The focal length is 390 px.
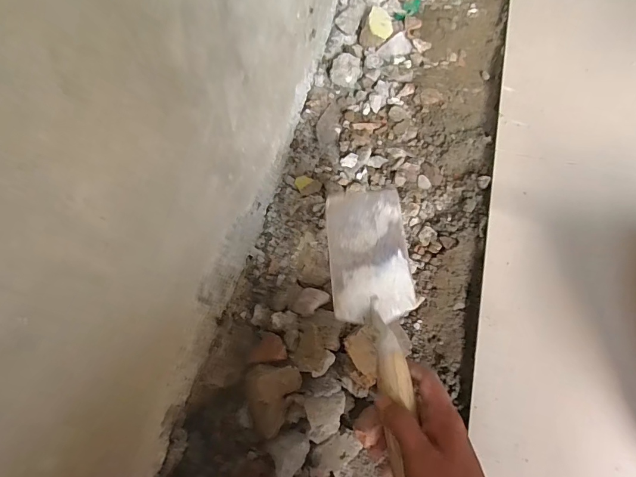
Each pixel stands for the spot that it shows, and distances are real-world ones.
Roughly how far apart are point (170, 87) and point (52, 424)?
24.4 cm

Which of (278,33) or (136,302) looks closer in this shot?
(136,302)

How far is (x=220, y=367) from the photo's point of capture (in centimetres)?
50.2

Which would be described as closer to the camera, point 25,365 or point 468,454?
point 25,365

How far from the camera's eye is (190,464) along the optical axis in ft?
1.553

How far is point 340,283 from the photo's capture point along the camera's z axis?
413mm

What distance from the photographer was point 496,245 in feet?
1.909

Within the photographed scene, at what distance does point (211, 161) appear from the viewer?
38.6cm

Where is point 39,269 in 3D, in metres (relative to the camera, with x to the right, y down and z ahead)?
(-0.148, 0.017, 0.210)

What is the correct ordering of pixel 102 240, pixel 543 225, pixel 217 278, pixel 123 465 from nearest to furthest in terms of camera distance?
pixel 102 240 → pixel 123 465 → pixel 217 278 → pixel 543 225

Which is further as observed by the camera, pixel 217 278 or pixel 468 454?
pixel 217 278

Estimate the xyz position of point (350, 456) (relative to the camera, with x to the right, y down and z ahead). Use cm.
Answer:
(4.2, 28.2, 49.3)

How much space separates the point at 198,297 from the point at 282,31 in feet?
1.154

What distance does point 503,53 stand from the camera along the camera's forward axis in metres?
0.736

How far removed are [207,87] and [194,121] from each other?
3.5cm

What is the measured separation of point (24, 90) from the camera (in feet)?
0.607

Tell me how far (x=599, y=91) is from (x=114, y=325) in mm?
846

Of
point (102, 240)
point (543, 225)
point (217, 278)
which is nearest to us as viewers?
point (102, 240)

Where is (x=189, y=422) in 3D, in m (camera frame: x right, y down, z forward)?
(-0.160, 0.231, 0.484)

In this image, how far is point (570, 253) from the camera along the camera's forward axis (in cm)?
56.7

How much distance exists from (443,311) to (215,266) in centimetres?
33.2

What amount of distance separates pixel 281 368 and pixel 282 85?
0.381m

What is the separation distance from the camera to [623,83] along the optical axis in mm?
693
